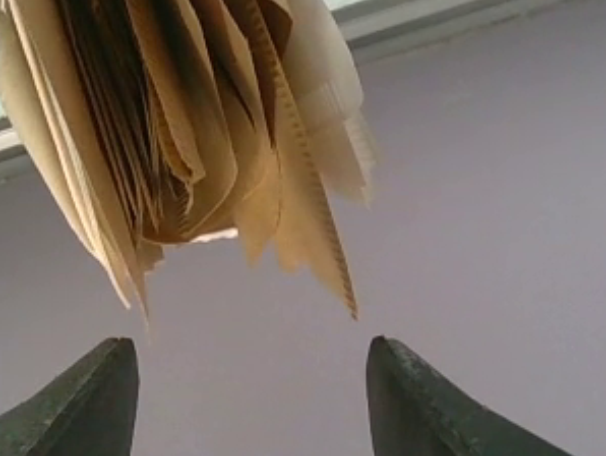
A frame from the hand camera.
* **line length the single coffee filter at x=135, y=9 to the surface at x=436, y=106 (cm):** 26
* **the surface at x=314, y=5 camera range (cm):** 15
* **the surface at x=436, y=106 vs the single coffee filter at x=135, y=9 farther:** surface at x=436, y=106
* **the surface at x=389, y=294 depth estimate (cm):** 32
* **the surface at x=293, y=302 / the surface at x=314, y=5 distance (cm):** 19
